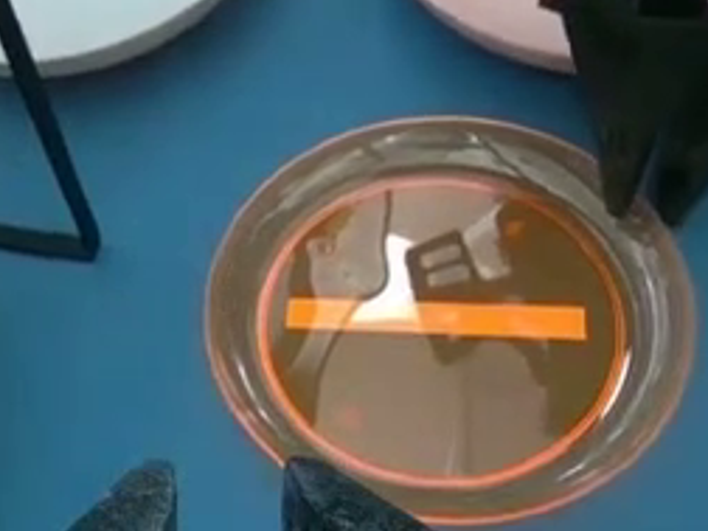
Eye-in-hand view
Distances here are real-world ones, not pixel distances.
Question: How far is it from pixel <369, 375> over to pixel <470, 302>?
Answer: Close to 4.5 centimetres.

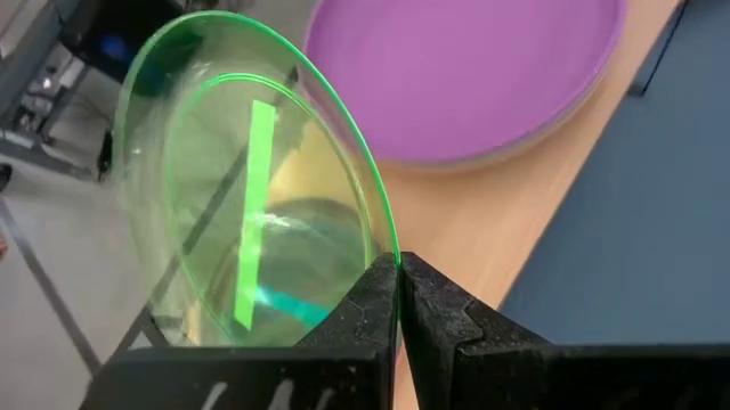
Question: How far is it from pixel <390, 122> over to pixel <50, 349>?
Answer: Close to 235.6 centimetres.

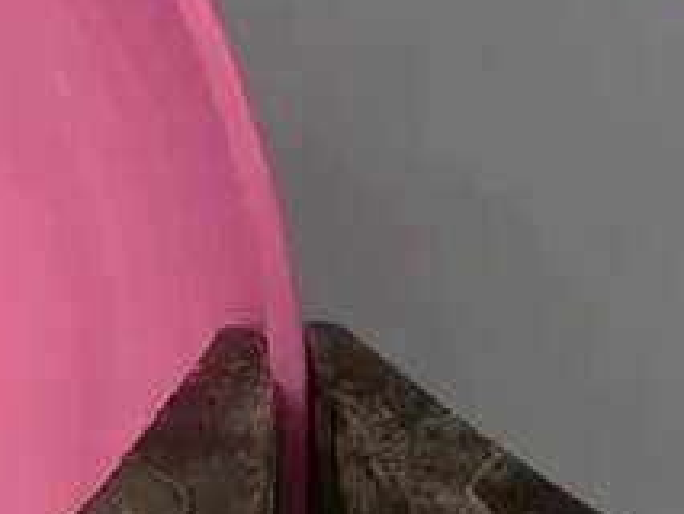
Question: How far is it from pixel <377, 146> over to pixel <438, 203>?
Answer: Close to 1.8 centimetres.

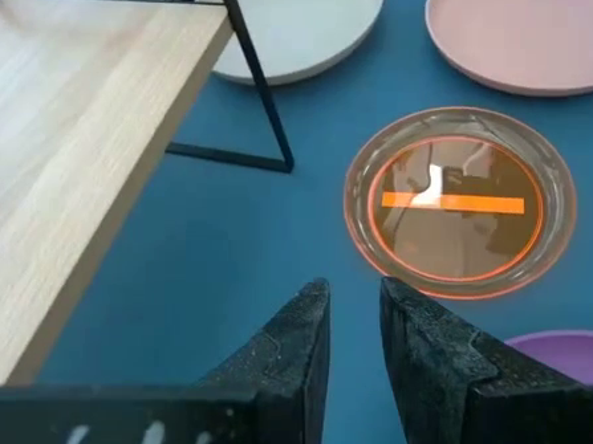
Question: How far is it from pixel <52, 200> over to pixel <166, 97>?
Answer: Close to 7.2 centimetres.

